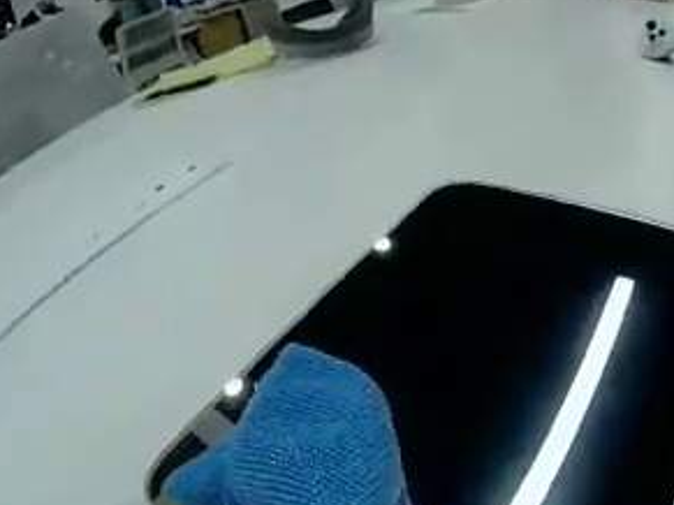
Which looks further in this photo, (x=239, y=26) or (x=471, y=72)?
(x=239, y=26)

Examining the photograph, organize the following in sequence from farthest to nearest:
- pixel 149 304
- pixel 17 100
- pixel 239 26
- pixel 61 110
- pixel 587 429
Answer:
pixel 239 26, pixel 61 110, pixel 17 100, pixel 149 304, pixel 587 429

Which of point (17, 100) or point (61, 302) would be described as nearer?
point (61, 302)

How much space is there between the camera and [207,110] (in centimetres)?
59.8

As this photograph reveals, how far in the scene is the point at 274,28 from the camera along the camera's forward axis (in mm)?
694

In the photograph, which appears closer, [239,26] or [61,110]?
[61,110]

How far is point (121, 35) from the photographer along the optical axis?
2.72 meters

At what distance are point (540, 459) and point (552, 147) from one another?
0.788 ft

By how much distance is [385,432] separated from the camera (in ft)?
0.38

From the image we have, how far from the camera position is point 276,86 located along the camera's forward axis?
1.995 feet

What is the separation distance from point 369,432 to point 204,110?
56.9cm

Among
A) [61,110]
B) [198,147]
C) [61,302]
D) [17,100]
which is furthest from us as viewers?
[61,110]

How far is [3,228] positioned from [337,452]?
54.4cm

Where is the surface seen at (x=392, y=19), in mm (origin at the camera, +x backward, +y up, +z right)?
(-930, 486, 112)

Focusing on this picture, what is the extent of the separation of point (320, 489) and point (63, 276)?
295mm

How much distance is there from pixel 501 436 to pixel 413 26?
0.83m

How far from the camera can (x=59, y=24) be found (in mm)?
847

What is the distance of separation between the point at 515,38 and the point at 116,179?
545mm

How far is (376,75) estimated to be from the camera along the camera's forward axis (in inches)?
21.58

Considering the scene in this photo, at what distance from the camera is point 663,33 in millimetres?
450

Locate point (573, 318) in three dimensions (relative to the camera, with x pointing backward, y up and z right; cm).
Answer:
(-17.4, -2.3, 9.2)

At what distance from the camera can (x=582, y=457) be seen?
127 mm

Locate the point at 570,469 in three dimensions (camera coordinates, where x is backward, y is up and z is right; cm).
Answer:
(-12.5, -6.3, 7.1)
